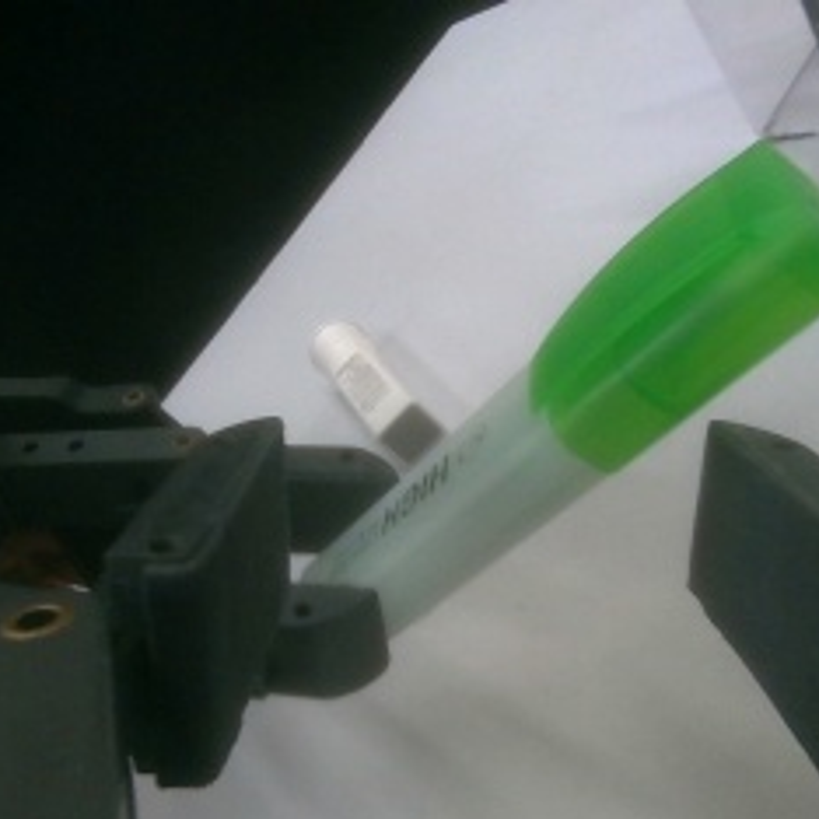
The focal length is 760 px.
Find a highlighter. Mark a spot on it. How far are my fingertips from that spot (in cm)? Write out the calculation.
Where the fingertips would meet: at (482, 464), depth ≈ 11.2 cm
Highlighter: at (747, 260), depth ≈ 8.6 cm
Ahead = object depth - fingertip depth = 8.6 - 11.2 = -2.6 cm
Right of the fingertips ≈ 2.8 cm
Down from the fingertips ≈ -2.5 cm
Distance = sqrt(ahead^2 + right^2 + down^2) = sqrt((-2.6)^2 + 2.8^2 + (-2.5)^2) = 4.6 cm
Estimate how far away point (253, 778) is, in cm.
22.9
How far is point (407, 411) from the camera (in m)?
0.261
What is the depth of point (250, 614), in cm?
8.5
